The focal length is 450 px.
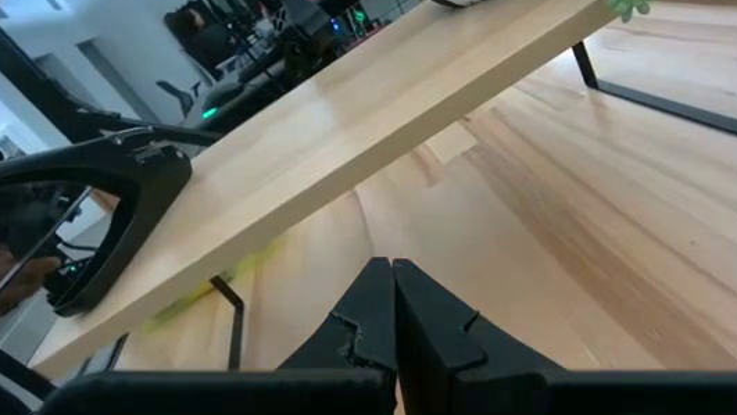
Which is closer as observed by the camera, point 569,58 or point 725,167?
point 725,167

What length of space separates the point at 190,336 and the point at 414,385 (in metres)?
0.426

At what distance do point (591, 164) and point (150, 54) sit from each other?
4394mm

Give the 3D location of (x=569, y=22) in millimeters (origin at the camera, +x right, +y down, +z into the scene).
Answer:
(83, -76, 188)

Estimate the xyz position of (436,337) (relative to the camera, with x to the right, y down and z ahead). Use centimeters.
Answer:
(1.0, 2.0, 7.0)

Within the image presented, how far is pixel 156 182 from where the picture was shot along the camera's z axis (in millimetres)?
292

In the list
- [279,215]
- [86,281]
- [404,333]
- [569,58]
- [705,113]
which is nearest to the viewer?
[404,333]

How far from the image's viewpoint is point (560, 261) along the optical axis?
0.942 ft

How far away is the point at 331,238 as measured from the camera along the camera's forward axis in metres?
0.456

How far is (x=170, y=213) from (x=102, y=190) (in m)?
0.042

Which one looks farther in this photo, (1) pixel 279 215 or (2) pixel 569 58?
(2) pixel 569 58

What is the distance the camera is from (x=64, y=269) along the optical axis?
0.238 meters

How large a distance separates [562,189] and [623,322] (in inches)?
4.80

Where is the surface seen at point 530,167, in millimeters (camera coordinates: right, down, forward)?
(132, -33, 374)

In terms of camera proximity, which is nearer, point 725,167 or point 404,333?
point 404,333

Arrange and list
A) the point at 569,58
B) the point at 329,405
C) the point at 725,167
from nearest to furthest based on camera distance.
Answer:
1. the point at 329,405
2. the point at 725,167
3. the point at 569,58

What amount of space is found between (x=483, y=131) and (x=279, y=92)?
2.584ft

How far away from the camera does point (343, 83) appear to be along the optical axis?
0.984ft

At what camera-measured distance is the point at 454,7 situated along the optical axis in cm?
28.6

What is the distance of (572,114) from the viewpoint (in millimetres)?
400

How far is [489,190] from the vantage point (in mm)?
380

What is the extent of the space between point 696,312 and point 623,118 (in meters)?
0.188

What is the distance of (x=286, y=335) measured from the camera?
376mm
